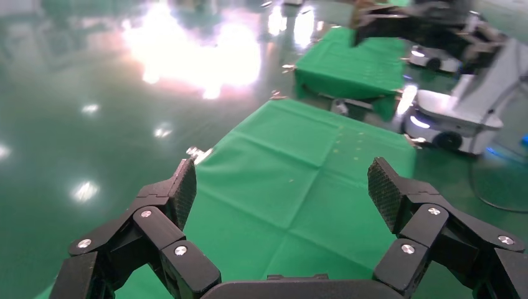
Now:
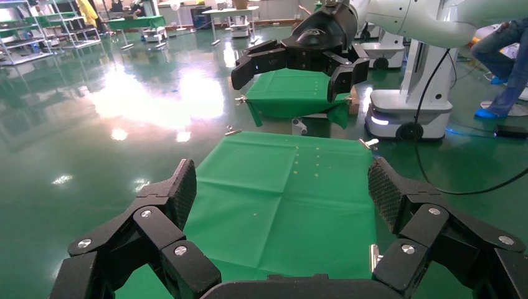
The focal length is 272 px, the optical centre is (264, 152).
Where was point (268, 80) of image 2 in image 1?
[319, 54]
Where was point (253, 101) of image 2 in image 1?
[302, 72]
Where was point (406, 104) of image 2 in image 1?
[452, 111]
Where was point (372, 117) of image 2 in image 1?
[412, 117]
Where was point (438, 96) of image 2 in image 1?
[490, 112]
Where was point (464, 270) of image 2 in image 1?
on the gripper
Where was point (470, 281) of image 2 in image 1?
on the gripper
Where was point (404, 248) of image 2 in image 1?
on the gripper
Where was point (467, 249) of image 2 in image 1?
on the gripper
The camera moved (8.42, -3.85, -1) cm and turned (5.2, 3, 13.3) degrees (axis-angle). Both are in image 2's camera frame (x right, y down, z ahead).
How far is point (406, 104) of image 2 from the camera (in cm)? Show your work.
Match in image 1: (452, 111)
Lens distortion: small
With the camera's turn undone = (452, 111) rotated by (-5.2, -3, -13.3) degrees = (418, 98)
Shift in x = 418 - 406 = 12 px
Pixels from centre = 418 - 264 = 154 px
Depth = (focal length * move right - pixels from centre * move ahead) / shift = (272 * 8.42 - 154 * (-1)) / 12 = (2290.24 - (-154)) / 12 = 2444.24 / 12 = 203.7 cm
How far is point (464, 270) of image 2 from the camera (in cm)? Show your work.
Match in image 1: it moves with the camera, so can't triangulate
Estimated depth ~ 9.8 cm
